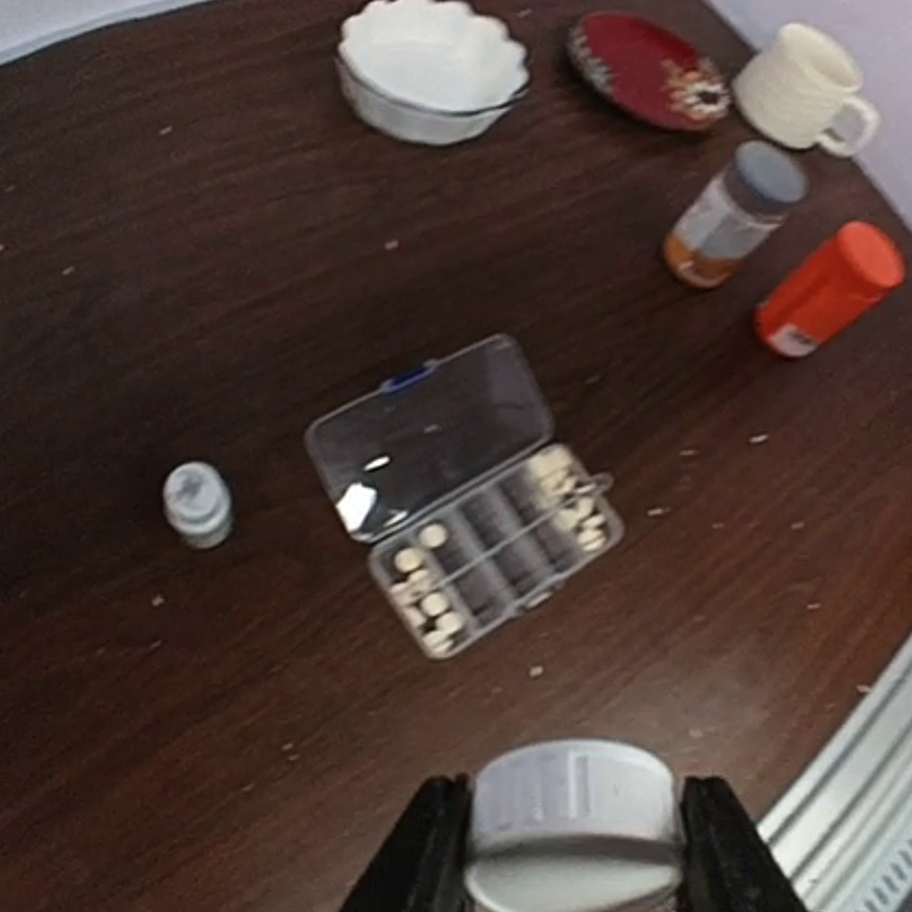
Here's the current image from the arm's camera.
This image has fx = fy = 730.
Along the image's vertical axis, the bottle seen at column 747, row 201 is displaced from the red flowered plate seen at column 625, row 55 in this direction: down.
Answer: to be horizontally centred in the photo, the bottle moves left.
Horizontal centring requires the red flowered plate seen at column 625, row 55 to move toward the left.
